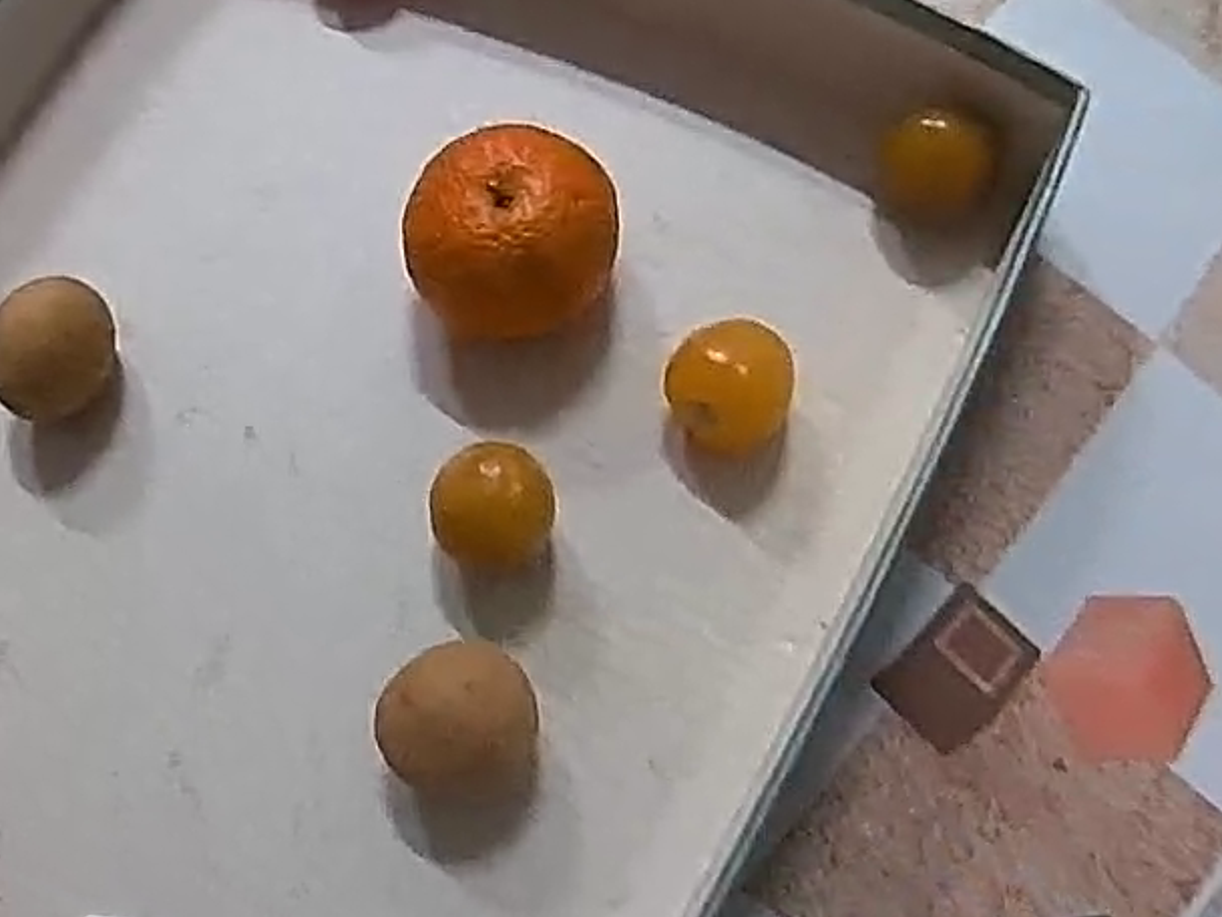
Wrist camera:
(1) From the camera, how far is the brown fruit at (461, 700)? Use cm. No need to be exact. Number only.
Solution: 19
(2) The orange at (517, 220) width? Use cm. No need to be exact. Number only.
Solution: 4
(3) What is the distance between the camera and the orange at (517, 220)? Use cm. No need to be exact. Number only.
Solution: 19
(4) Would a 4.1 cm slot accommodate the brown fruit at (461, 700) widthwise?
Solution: yep
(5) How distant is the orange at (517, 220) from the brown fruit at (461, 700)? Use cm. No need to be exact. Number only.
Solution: 8
